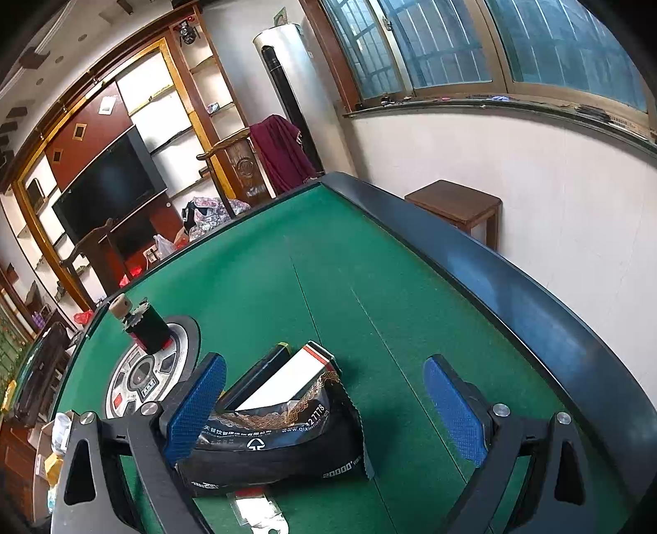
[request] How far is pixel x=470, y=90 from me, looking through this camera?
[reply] 737mm.
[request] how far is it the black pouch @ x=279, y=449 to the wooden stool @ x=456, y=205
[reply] 994mm.
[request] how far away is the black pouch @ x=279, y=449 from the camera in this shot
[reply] 101mm.
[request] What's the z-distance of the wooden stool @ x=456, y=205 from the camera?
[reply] 878mm.
